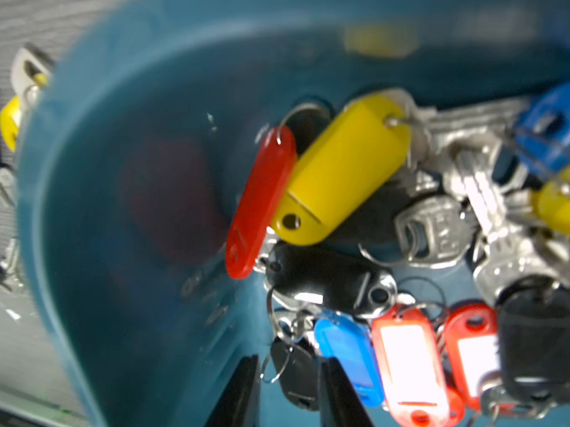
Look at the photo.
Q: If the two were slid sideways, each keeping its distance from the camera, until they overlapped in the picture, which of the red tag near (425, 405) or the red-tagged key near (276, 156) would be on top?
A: the red-tagged key
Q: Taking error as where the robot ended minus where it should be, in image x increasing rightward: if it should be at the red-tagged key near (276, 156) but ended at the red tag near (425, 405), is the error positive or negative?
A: positive
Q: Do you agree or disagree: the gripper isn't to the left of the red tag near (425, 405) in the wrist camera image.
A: disagree
